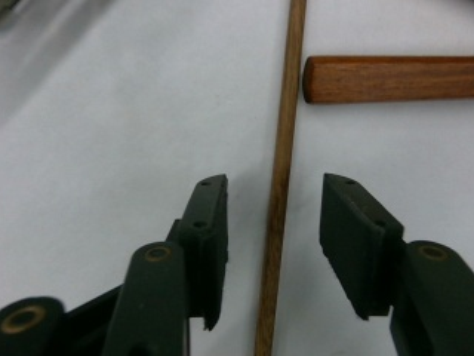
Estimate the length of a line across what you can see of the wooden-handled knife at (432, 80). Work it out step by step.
Actual span ≈ 1.4 cm
Opposite edges: (432, 57), (432, 98)
Apparent span = 98 - 57 = 41 px
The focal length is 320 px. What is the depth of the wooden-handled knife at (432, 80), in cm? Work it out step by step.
Distance = focal length · actual span / apparent span = 320 · 1.4 / 41 = 10.9 cm
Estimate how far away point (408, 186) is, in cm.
12.6
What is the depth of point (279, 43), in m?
0.118
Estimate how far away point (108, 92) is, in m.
0.119
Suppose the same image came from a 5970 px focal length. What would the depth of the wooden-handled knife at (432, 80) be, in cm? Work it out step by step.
Distance = focal length · actual span / apparent span = 5970 · 1.4 / 41 = 203.9 cm
